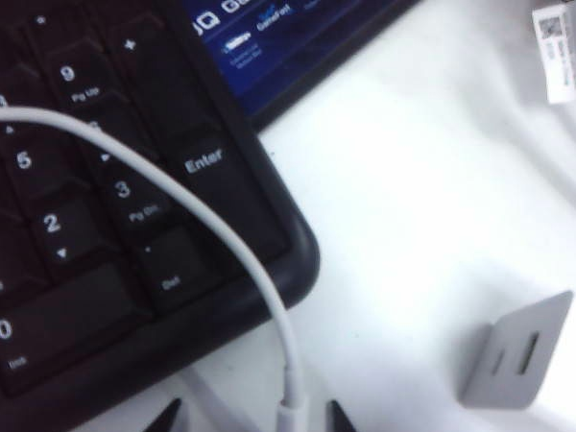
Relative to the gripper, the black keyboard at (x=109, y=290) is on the left.
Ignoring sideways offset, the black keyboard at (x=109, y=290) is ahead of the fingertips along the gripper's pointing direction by 2.0 cm.
